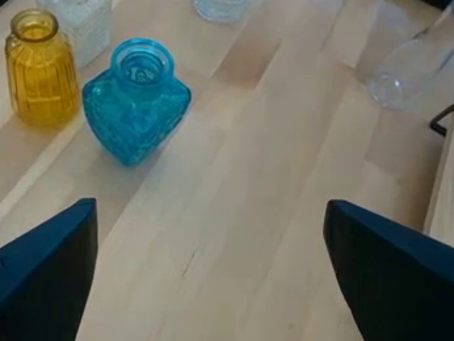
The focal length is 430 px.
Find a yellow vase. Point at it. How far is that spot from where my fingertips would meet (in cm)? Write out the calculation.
Where the fingertips would meet: pixel (211, 216), depth: about 11.0 cm
Yellow vase: pixel (38, 47), depth: about 34.0 cm
Forward = object depth - fingertip depth = 34.0 - 11.0 = 23.0 cm
Right of the fingertips: about -11.7 cm
Down from the fingertips: about -9.5 cm
Straight-line distance = sqrt(forward^2 + right^2 + down^2) = sqrt(23.0^2 + (-11.7)^2 + (-9.5)^2) = 27.5 cm
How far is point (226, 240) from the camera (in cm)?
39.3
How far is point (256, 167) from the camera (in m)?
0.43
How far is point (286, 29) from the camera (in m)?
0.54
